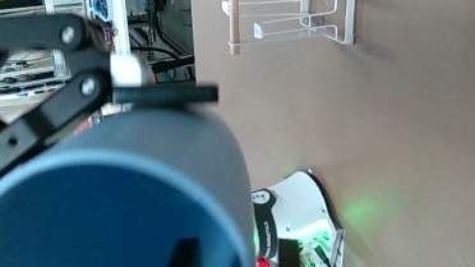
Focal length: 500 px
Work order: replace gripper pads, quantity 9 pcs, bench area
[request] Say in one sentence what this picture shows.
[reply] A large blue-grey cylindrical object, open at the near end, fills the lower left of the view above a plain brownish surface, with a white rack and a white-and-black device nearby.
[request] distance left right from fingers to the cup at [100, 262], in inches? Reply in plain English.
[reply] Estimate: 1.9 inches left.
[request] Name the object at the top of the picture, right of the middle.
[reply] A white wire rack
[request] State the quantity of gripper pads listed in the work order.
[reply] 9 pcs
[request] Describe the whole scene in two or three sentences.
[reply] A blue-grey hollow cylinder, like a cup, is close to the camera at the lower left, next to black jointed gripper parts. Behind it is a plain brownish-grey surface with a white wire rack at the top and a white-and-black device with green lights at the bottom. Metal framing and dark cables show in the upper left corner.
